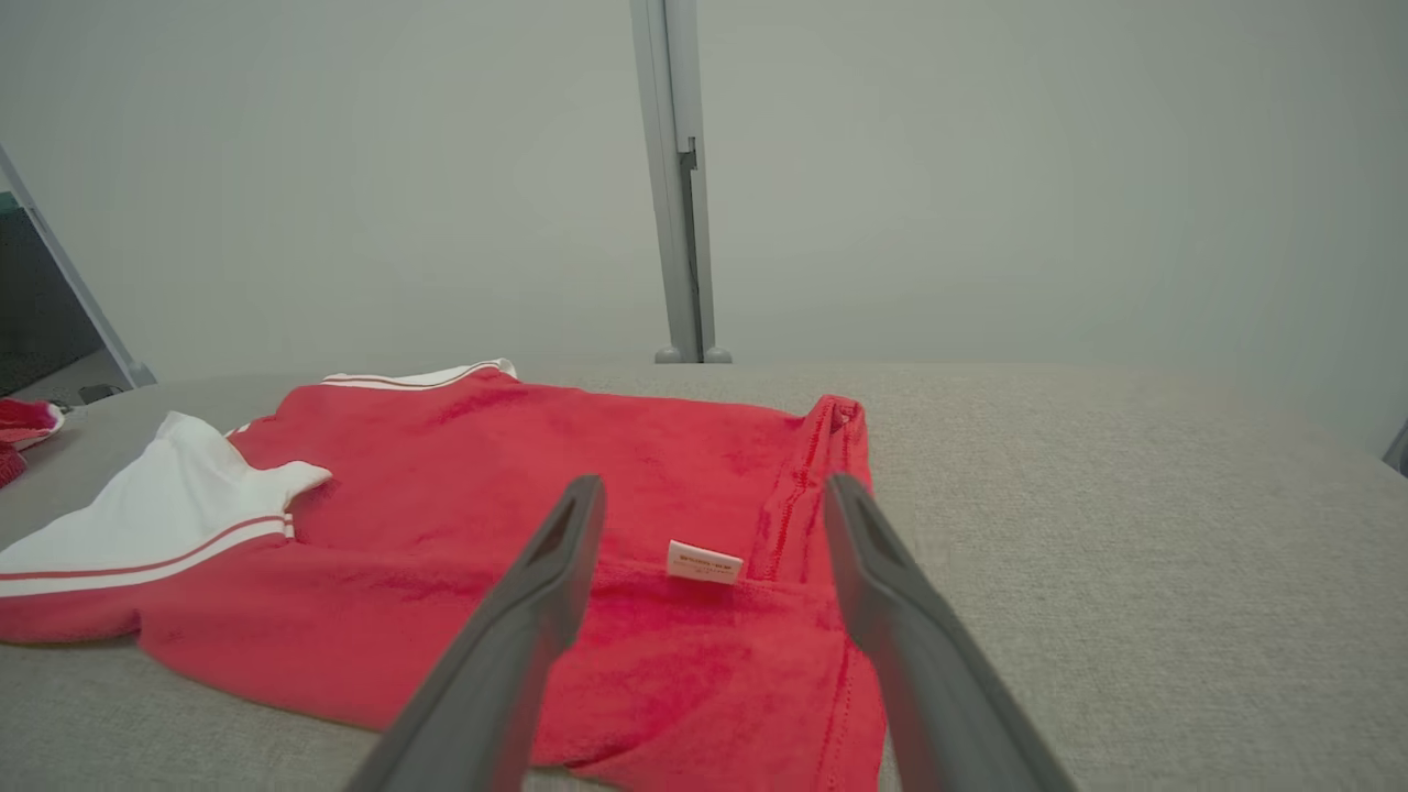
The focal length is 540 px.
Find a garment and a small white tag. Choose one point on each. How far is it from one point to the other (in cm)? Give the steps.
Garment: pixel (305, 597), depth ≈ 22.6 cm
Small white tag: pixel (701, 564), depth ≈ 20.0 cm
Offset in the image plane ≈ 16.9 cm
Depth offset = 22.6 - 20.0 = 2.6 cm
Straight-line distance = √(offset in the image plane² + depth offset²) = √(16.9² + 2.6²) = 17.1 cm
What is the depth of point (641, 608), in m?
0.209
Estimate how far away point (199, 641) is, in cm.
21.6
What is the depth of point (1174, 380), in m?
0.380
